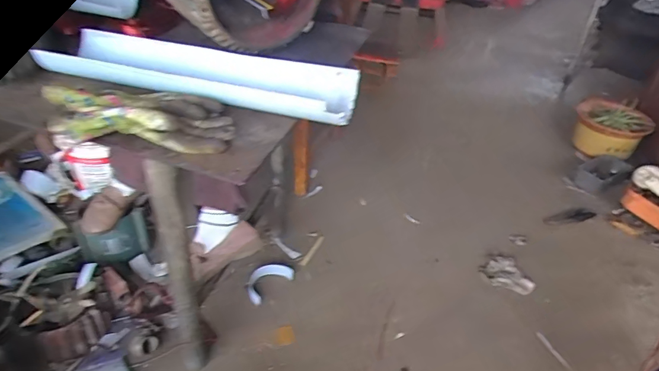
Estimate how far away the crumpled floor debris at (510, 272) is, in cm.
129.0
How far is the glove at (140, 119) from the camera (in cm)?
59.3
